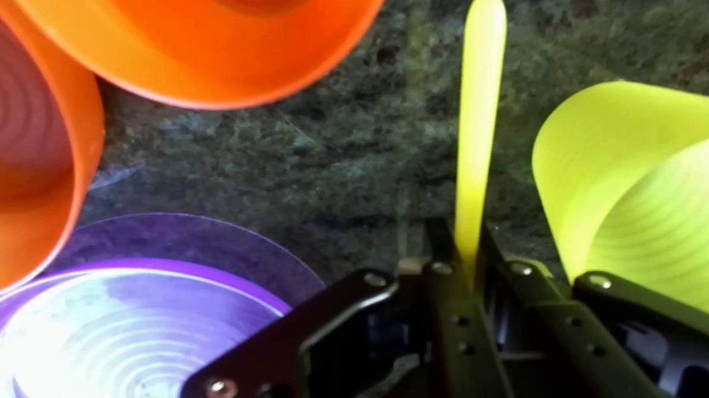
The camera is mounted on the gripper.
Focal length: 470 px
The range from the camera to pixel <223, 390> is 0.08 meters.
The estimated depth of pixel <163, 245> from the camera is 0.21 meters.
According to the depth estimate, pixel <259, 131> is 0.19 meters from the camera.
